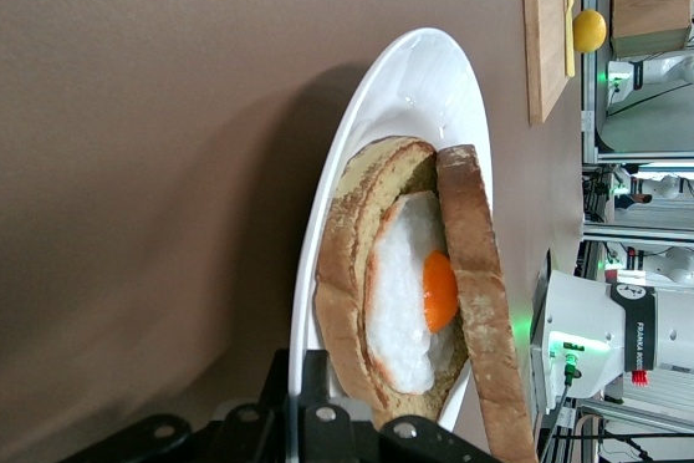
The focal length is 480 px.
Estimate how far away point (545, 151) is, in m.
0.750
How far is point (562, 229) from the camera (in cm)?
96.8
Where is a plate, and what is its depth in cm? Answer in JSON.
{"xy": [418, 91], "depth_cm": 22.8}
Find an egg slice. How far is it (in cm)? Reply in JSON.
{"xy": [409, 286], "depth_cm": 19.8}
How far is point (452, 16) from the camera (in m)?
0.351
